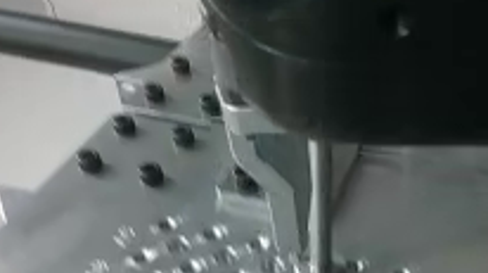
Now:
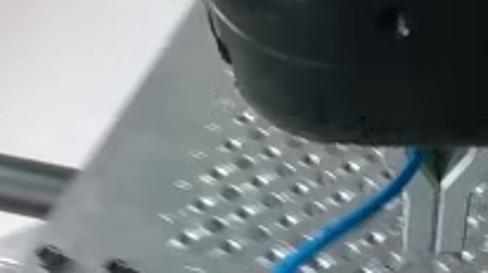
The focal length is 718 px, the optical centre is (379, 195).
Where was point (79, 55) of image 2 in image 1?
hidden
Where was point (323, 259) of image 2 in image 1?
hidden
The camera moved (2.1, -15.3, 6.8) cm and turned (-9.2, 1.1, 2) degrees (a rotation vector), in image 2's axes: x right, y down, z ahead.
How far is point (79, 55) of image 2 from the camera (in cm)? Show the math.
In image 1: hidden, so can't triangulate
Depth by eye ≈ 145.1 cm
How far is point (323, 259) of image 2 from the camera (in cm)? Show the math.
In image 1: hidden, so can't triangulate
Depth by eye ≈ 31.4 cm
